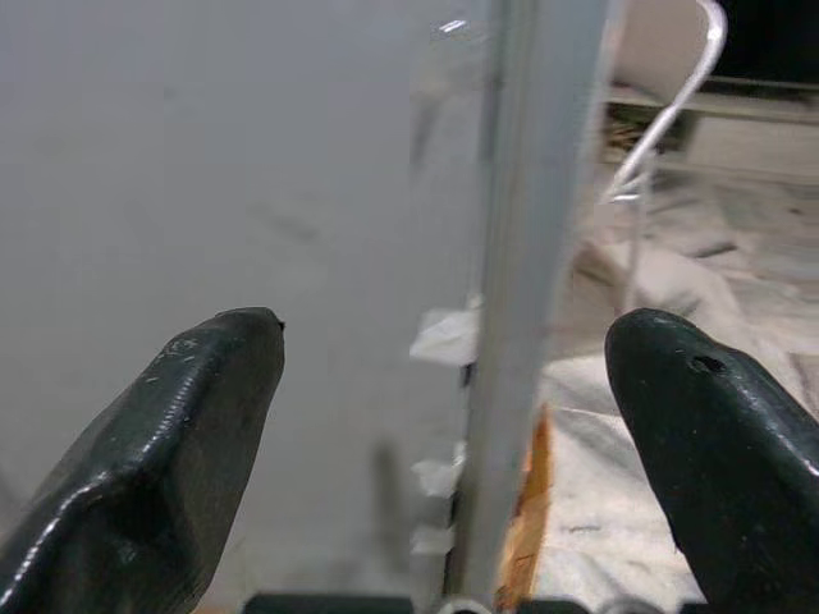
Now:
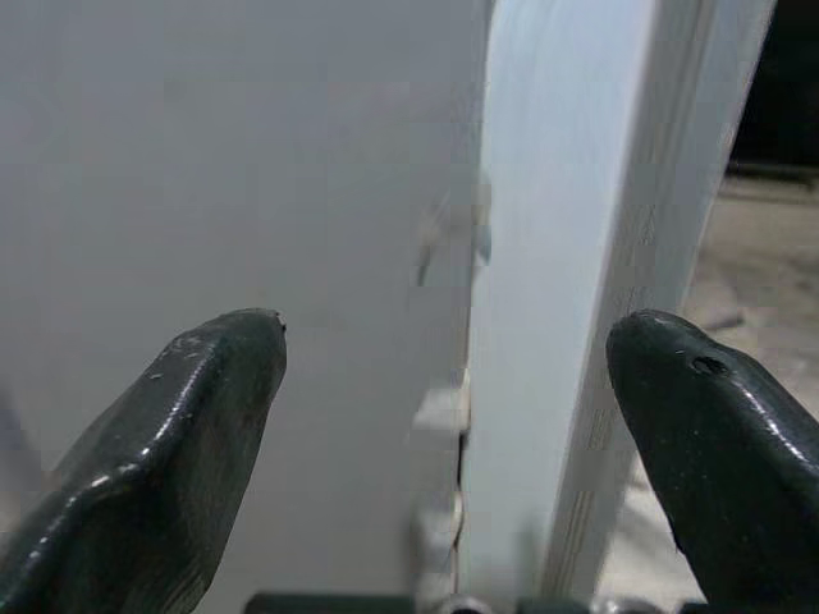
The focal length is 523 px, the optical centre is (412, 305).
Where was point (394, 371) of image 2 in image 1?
[387, 292]
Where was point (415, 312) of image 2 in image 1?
[413, 217]
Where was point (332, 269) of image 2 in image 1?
[305, 160]
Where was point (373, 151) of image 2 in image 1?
out of view
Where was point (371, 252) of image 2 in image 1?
[356, 135]
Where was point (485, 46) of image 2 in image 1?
out of view
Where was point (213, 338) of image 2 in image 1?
on the gripper
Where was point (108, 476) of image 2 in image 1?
on the gripper
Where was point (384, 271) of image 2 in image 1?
[373, 162]
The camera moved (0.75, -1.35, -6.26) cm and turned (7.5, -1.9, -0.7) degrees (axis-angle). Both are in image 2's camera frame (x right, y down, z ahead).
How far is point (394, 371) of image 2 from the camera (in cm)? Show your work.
Match in image 1: (387, 292)
Lens distortion: small
With the camera's turn undone = (387, 292) rotated by (-7.5, 1.9, 0.7) degrees = (404, 360)
Shift in y = 360 - 371 = -11 px
Pixels from centre = 360 - 305 = 55 px
Depth = (focal length * move down - pixels from centre * move ahead) / shift = (523 * (-1.35) - 55 * (-6.26)) / (-11) = (-706.05 - (-344.3)) / (-11) = -361.75 / (-11) = 32.9 cm
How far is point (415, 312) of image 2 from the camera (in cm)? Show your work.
Match in image 1: (413, 217)
Lens distortion: small
With the camera's turn undone = (413, 217) rotated by (-7.5, 1.9, 0.7) degrees = (431, 286)
Shift in y = 286 - 312 = -26 px
Pixels from centre = 286 - 305 = -19 px
Depth = (focal length * move down - pixels from centre * move ahead) / shift = (523 * (-1.35) - (-19) * (-6.26)) / (-26) = (-706.05 - 118.94) / (-26) = -824.99 / (-26) = 31.7 cm
